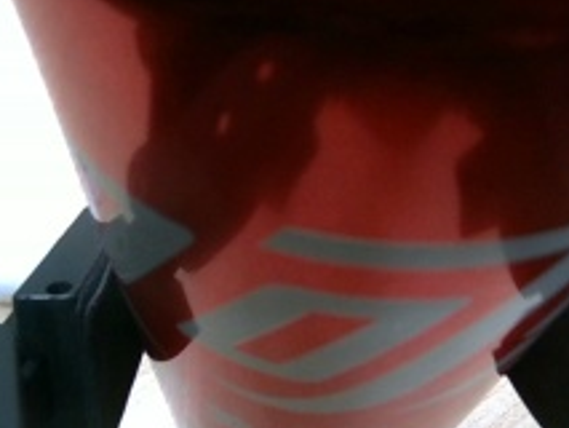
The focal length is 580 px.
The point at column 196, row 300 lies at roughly 2.4 inches from the camera.
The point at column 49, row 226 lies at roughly 7.7 inches from the camera.
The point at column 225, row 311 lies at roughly 2.3 inches from the camera.
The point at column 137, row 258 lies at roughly 2.4 inches from the camera.
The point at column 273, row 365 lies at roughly 2.5 inches from the camera.
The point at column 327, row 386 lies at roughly 2.6 inches from the camera.
